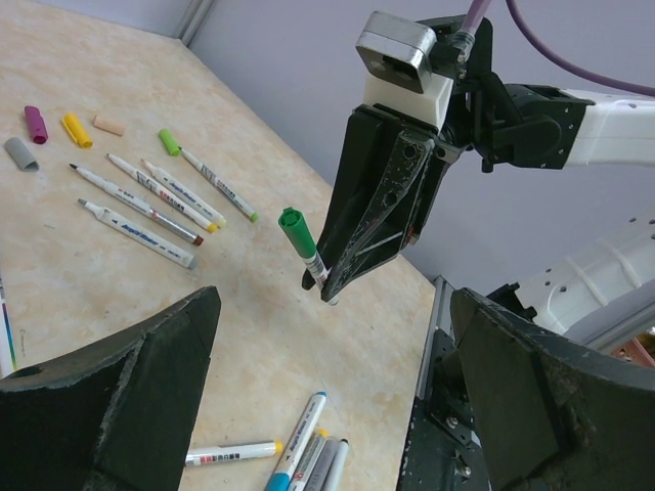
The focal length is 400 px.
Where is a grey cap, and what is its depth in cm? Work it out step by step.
Location: (14, 147)
Edge pixels: (8, 139), (33, 171)
Apparent size = √((33 − 8)² + (171 − 139)²) = 41 px
Actual size ≈ 3.2 cm
Distance = focal length × actual size ÷ apparent size = 400 × 3.2 ÷ 41 = 31.2 cm
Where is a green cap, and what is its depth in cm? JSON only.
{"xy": [292, 220], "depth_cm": 19.7}
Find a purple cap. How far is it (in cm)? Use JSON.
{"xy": [35, 122], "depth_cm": 35.9}
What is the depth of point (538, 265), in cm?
76.6
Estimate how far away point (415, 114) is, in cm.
26.4
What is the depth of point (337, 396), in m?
0.390
